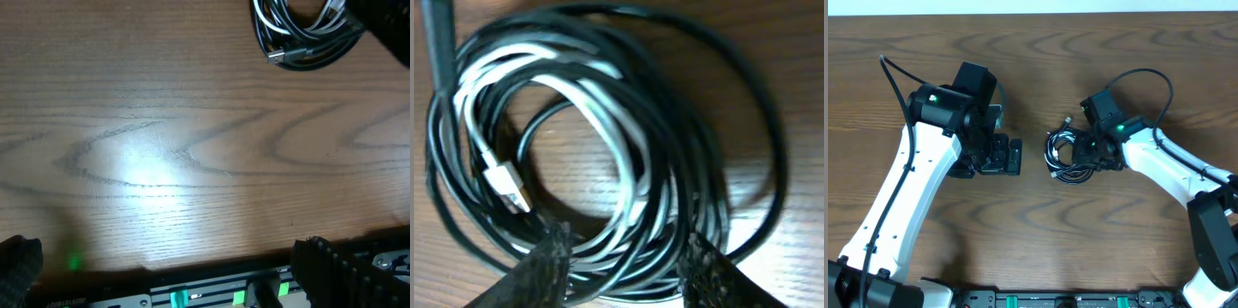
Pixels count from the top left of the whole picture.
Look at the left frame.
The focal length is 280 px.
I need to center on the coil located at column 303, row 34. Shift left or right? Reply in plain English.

The lateral correction needed for the coil located at column 303, row 34 is to the right.

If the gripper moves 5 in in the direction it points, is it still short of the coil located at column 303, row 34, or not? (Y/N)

Y

